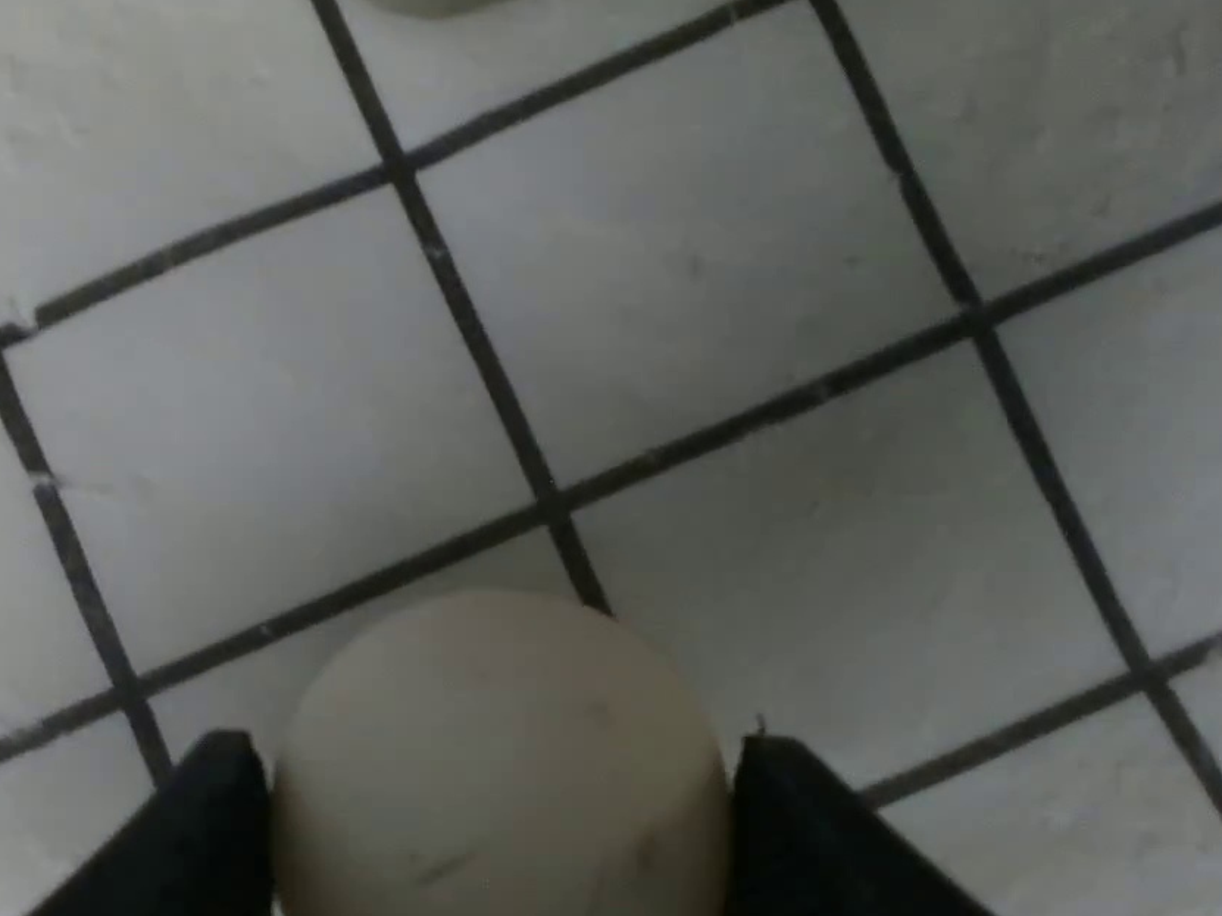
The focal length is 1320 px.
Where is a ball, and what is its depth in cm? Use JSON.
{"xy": [502, 803], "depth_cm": 10.2}
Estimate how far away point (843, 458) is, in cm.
14.0
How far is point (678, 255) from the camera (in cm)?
14.2
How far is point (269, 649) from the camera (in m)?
0.139
